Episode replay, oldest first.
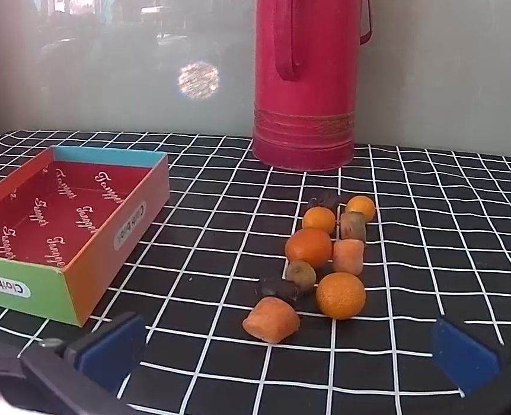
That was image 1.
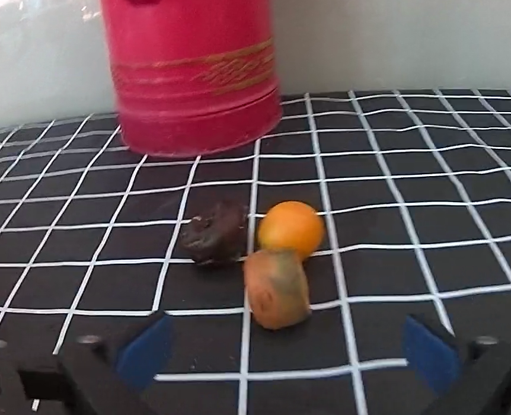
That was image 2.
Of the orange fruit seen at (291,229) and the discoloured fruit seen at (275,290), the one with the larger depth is the orange fruit.
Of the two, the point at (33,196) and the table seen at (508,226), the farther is the point at (33,196).
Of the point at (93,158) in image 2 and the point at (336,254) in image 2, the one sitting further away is the point at (93,158) in image 2.
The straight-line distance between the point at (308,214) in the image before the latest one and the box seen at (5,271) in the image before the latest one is 11.1 inches.
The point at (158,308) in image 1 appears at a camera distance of 13.5 inches.
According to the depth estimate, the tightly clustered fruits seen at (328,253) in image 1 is 14.8 inches from the camera.
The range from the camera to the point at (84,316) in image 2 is 8.0 inches.
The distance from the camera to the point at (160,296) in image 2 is 8.4 inches.
